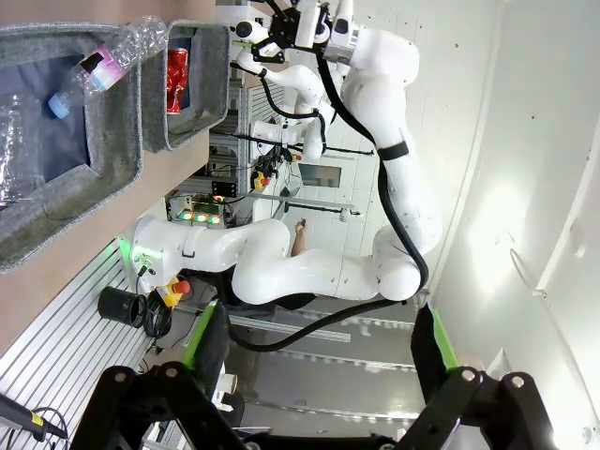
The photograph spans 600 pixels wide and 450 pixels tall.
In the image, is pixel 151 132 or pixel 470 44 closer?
pixel 151 132

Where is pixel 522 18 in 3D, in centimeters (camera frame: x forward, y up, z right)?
(199.6, 175.0, 181.3)

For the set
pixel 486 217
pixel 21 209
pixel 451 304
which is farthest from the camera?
pixel 451 304

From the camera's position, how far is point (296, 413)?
8.587ft

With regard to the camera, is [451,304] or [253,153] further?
[451,304]

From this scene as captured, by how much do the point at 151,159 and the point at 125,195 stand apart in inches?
3.99

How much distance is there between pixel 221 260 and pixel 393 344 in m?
3.071

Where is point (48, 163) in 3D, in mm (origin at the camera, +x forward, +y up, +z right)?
(339, 84, -323)

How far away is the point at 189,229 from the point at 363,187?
276.1 centimetres

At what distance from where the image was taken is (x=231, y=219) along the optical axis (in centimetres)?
246.0

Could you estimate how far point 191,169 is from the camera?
808 millimetres

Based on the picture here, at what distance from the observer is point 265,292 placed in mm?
754

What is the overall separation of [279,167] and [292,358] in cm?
190.0

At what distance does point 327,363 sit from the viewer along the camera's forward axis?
315.2cm

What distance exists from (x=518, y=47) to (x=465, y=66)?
2.047 ft

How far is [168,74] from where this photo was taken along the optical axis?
54.1 cm

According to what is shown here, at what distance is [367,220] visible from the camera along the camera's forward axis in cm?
357.0

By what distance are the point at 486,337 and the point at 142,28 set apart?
9.793 ft

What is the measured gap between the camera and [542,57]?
1832 mm

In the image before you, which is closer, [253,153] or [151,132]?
[151,132]

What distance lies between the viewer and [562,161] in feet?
5.590

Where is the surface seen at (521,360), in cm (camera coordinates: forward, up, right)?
(190.4, -90.8, 151.6)

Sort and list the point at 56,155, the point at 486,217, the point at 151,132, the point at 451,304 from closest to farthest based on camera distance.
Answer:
the point at 56,155, the point at 151,132, the point at 486,217, the point at 451,304
